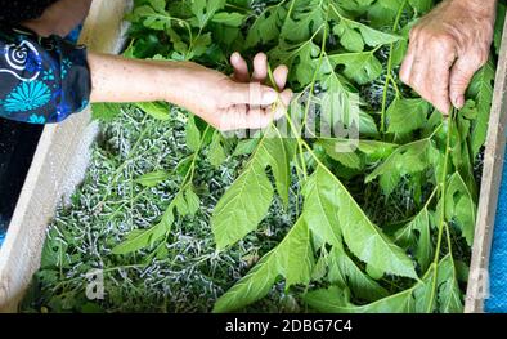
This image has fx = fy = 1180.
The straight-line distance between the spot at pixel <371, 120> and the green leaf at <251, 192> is 0.2m.
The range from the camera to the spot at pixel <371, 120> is 1.5m.
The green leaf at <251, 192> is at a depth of 1.4m.
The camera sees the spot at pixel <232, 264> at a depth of 1.4m.
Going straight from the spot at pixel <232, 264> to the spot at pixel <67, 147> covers 0.3m.
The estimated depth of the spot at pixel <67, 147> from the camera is 1.5m.
